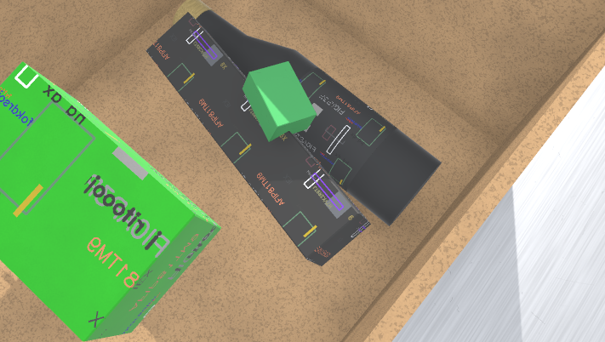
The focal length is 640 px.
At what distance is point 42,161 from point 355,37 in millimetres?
307

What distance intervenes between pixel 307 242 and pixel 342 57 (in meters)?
0.21

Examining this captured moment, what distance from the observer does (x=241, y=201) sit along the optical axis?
488 mm

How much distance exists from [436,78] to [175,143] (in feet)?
0.70

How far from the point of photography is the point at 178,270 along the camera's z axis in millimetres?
373

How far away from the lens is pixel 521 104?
1.561 ft

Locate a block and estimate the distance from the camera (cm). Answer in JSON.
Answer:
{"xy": [278, 100], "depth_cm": 40.3}

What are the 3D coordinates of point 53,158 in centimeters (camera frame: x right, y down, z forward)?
(-13.1, -0.6, 33.3)

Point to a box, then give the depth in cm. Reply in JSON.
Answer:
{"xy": [250, 149], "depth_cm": 41.7}

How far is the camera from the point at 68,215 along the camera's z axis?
1.073ft

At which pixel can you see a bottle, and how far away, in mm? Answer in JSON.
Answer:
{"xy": [338, 124], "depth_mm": 456}

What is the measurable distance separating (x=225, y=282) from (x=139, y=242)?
15.0cm

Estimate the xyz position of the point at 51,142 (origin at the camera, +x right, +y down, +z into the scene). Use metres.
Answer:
(-0.132, -0.015, 0.335)

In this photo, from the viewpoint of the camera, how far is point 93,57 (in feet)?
1.64

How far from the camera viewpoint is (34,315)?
44.0cm

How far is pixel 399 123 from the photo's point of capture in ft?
1.73

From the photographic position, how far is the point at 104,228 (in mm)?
324
